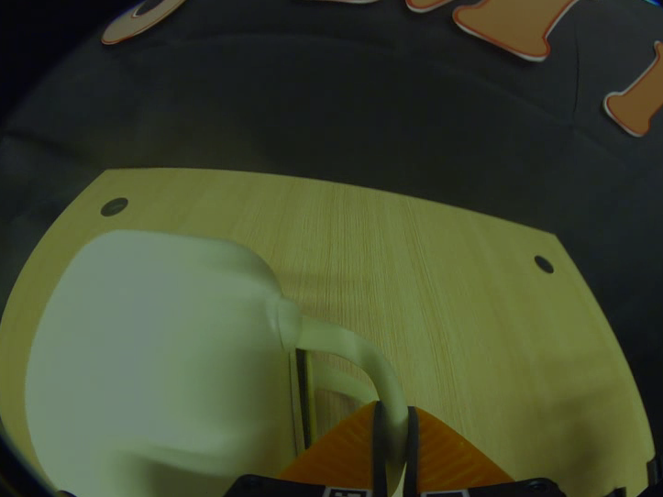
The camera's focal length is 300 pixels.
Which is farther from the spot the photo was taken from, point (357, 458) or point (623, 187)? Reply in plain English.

My answer is point (623, 187).

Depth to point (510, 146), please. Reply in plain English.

Looks like 41.9 cm.

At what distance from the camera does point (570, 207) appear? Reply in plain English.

Somewhere near 49.3 cm.

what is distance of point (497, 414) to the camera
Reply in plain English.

25.3 cm from the camera.

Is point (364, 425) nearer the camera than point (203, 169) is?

Yes

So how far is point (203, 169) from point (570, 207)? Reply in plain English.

~77.9 cm

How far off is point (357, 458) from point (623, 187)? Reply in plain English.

Roughly 79.7 cm in a straight line.

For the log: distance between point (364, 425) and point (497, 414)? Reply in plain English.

Around 26.5 cm, point to point.

